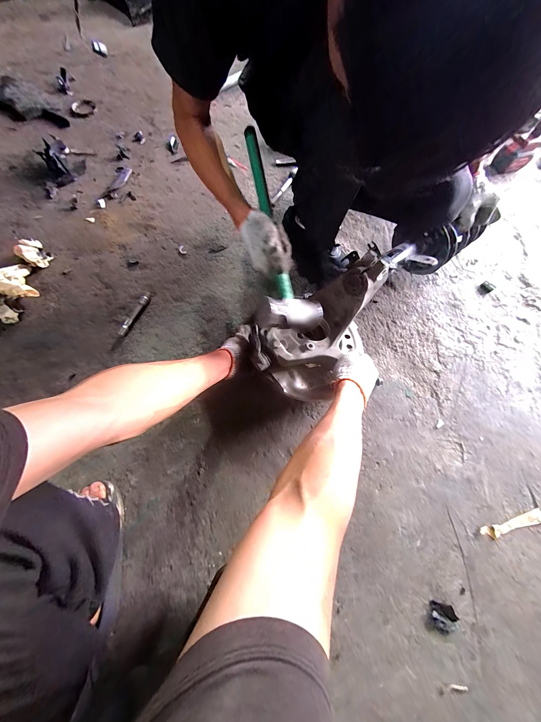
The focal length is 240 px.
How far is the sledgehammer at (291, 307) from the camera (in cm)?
43.9
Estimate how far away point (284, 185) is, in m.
0.790
